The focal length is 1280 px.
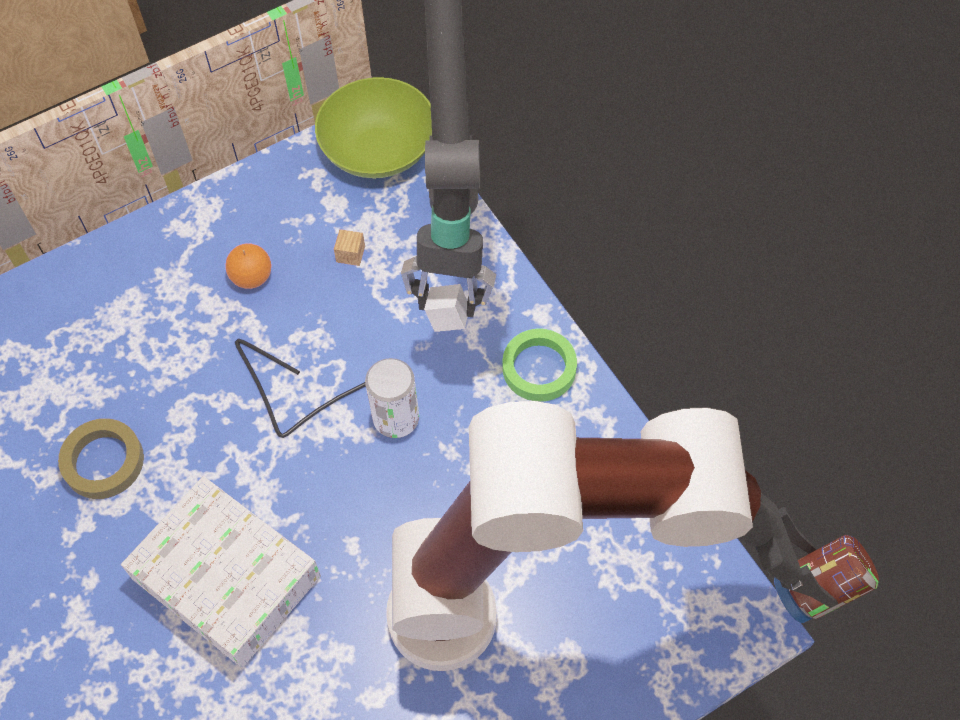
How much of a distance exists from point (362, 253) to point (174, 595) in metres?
0.59

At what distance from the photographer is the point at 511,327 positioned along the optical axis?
1888mm

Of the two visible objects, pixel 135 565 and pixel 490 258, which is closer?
pixel 135 565

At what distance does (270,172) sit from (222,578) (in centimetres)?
69.1

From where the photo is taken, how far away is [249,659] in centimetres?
165.7

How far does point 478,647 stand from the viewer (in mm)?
1629

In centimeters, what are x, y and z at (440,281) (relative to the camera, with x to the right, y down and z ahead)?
(-5.9, -11.8, 192.8)

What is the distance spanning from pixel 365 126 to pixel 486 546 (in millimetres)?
981

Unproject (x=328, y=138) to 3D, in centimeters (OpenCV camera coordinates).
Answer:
(-23.9, -34.9, 202.3)

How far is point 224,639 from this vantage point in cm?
161.0

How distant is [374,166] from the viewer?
2026 mm

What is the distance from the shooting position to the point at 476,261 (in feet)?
5.29

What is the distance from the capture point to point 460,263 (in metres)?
1.61

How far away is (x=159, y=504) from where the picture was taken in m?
1.76

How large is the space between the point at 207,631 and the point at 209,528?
5.43 inches

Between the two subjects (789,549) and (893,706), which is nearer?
(789,549)

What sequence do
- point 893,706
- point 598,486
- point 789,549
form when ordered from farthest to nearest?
1. point 893,706
2. point 789,549
3. point 598,486
